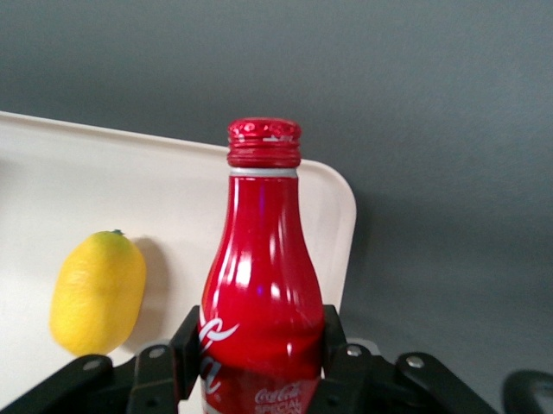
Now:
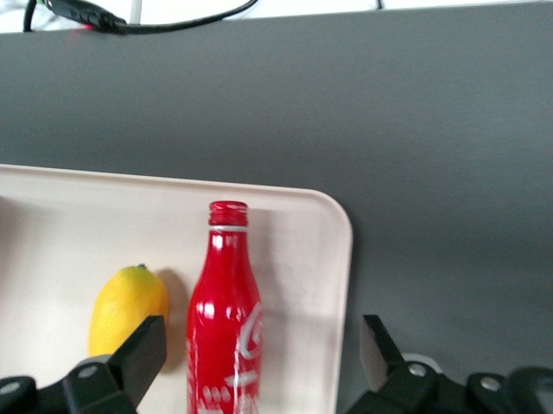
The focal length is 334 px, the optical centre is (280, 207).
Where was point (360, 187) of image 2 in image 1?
[368, 163]
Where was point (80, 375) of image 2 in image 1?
on the gripper
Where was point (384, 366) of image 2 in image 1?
on the gripper
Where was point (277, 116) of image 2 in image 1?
[282, 77]
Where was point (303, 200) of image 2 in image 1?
[304, 172]
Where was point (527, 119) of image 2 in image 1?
out of view
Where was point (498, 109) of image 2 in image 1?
[521, 90]
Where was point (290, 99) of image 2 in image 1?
[298, 58]
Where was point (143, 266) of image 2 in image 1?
[118, 231]
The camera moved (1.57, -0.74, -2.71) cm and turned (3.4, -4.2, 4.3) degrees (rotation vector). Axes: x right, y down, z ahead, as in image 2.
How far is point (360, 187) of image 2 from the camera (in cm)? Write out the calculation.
In image 1: (368, 163)
Lens distortion: small
Without the rotation = (368, 163) rotated by (-3.4, 4.2, -4.3) degrees = (391, 175)
Parallax in x = 391 - 360 = 31 px
Pixels from centre = 391 - 280 = 111 px
Depth = (focal length * move right - pixels from centre * move ahead) / parallax = (334 * 1.57 - 111 * (-2.71)) / 31 = (524.38 - (-300.81)) / 31 = 825.19 / 31 = 26.6 cm
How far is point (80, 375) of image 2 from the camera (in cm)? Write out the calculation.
In image 1: it moves with the camera, so can't triangulate
Estimated depth ~ 9.6 cm
